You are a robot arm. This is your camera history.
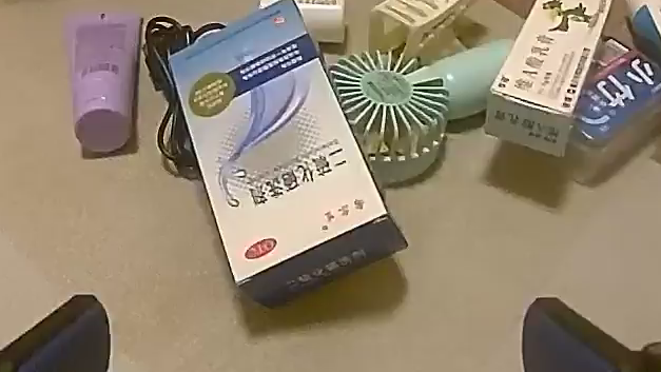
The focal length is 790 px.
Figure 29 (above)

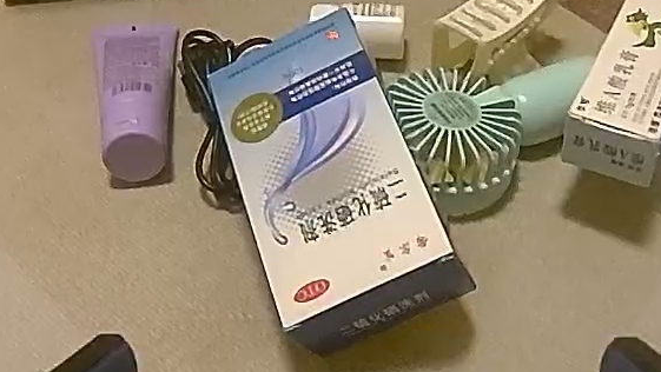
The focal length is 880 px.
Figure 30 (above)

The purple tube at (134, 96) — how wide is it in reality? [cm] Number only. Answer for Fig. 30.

3.4

